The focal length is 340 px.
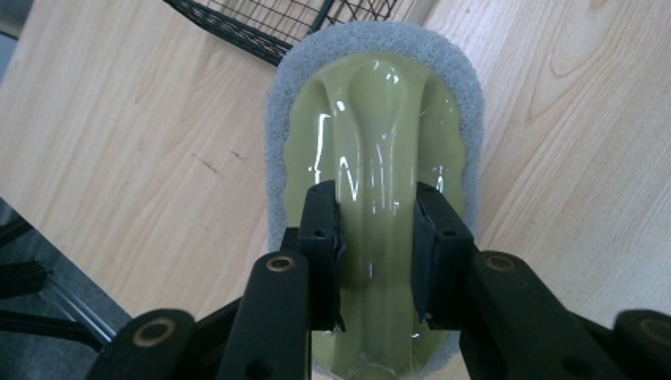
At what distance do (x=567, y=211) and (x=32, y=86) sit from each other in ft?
1.605

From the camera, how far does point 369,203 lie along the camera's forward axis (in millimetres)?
87

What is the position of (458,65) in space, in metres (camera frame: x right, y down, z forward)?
(0.036, -0.037, 0.102)

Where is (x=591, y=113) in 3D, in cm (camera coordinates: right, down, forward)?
(14.5, -4.4, 19.3)

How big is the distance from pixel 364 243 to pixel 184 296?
0.803 feet

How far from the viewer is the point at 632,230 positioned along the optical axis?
0.602 feet

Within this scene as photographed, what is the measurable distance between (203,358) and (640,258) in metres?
0.222

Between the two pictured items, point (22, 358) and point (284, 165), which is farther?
point (22, 358)

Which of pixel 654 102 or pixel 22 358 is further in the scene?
pixel 22 358

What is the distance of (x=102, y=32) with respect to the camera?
1.064ft

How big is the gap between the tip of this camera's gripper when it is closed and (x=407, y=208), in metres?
0.028

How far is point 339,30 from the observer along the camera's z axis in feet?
0.338

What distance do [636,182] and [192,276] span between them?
304 millimetres

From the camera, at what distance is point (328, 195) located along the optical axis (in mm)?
91

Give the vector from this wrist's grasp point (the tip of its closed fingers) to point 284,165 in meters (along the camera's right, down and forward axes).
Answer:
(-0.027, -0.016, 0.000)

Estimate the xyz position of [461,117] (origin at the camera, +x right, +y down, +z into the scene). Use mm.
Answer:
(39, -22, 106)

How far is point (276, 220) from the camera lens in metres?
0.128

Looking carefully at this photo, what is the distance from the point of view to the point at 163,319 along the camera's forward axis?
60 millimetres

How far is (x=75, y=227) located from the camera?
327mm

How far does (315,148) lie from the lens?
0.098m

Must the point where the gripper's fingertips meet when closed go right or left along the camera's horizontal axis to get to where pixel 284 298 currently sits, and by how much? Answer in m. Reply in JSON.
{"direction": "left", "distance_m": 0.019}

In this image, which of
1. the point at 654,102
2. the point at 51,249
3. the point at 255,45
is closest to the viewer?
the point at 654,102

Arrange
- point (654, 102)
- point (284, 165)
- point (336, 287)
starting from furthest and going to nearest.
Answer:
1. point (654, 102)
2. point (284, 165)
3. point (336, 287)

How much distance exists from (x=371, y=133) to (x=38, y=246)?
5.960 feet

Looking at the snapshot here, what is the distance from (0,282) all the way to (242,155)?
1.598 metres

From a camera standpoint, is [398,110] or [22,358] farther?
[22,358]

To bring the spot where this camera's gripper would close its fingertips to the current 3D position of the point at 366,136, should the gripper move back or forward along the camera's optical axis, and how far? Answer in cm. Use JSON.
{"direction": "back", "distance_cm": 2.6}
